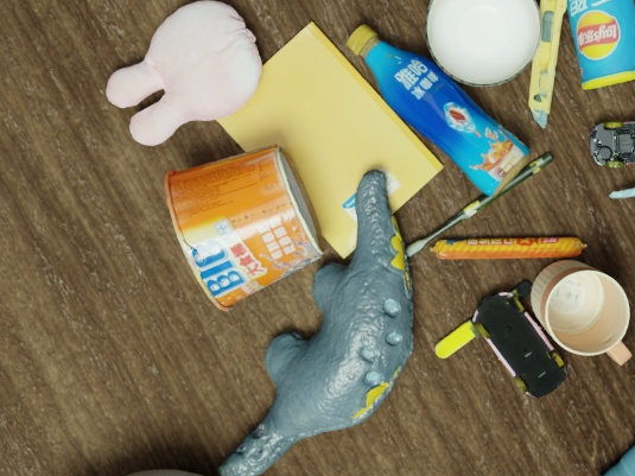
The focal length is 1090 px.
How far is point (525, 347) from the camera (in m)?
1.12
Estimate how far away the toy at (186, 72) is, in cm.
110.9
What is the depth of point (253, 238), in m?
1.01
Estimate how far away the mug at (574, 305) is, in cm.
109.9
